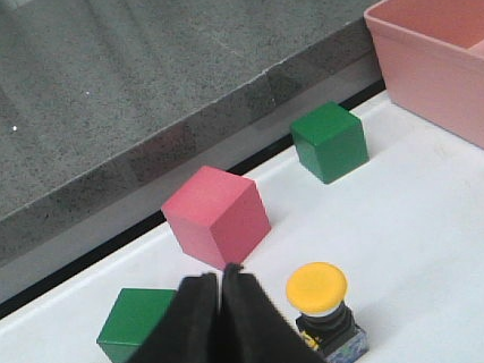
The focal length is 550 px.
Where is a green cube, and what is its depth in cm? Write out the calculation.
Position in the image: (328, 136)
Edges: (313, 111), (347, 172)
Size in the image = √((347 − 313)² + (172 − 111)²) = 70 px
Real size ≈ 6.4 cm
Depth = focal length × real size / size in the image = 550 × 6.4 / 70 = 50.3 cm
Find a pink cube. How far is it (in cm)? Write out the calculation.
Position in the image: (218, 219)
Edges: (185, 182), (252, 249)
Size in the image = √((252 − 185)² + (249 − 182)²) = 95 px
Real size ≈ 8.3 cm
Depth = focal length × real size / size in the image = 550 × 8.3 / 95 = 48.1 cm
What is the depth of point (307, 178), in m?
0.538
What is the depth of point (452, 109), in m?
0.487
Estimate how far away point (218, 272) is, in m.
0.482
